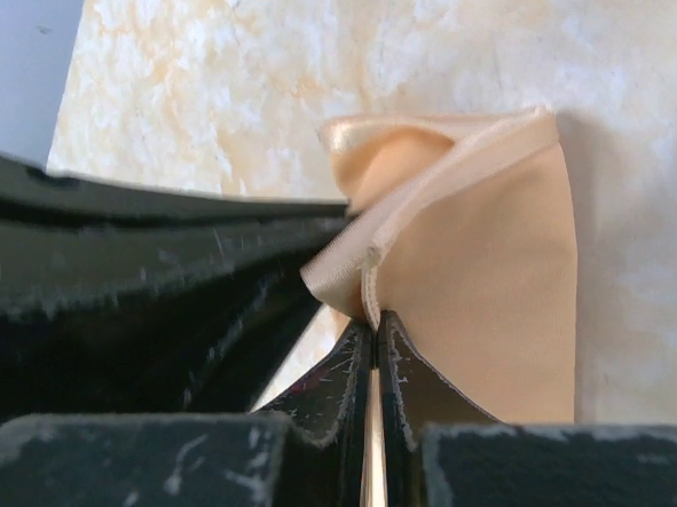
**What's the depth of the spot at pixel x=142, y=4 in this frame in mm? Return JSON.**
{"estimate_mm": 311}

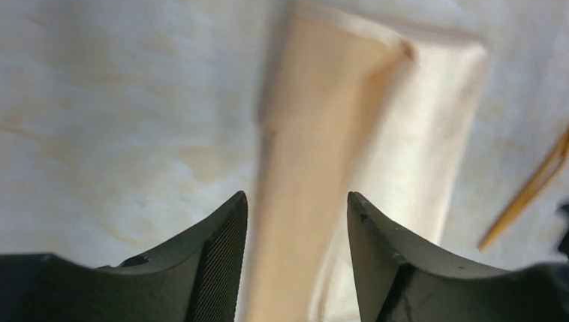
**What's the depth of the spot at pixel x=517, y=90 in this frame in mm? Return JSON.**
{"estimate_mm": 275}

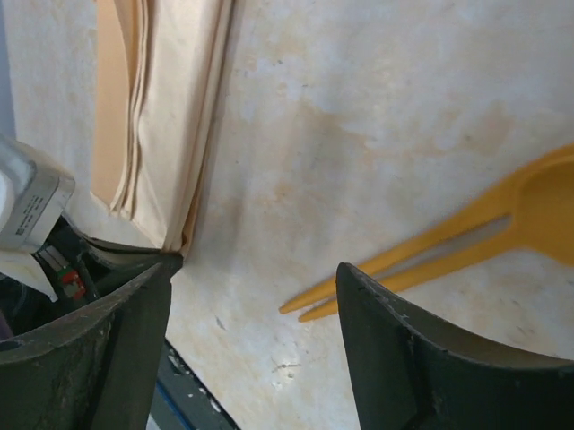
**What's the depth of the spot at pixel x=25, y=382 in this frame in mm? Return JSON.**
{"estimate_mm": 54}

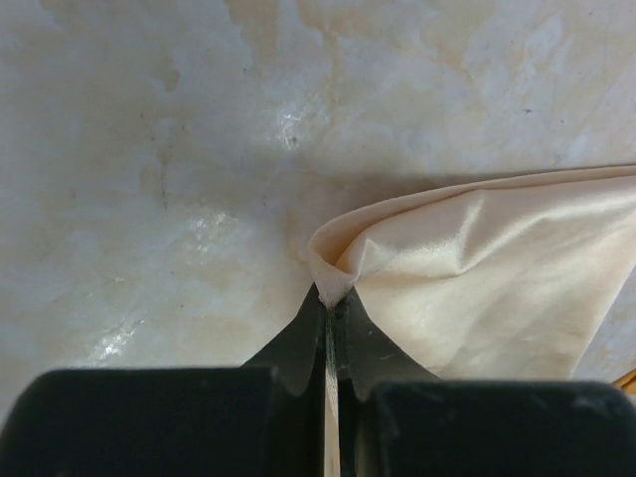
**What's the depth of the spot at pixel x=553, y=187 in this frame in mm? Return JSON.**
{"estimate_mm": 204}

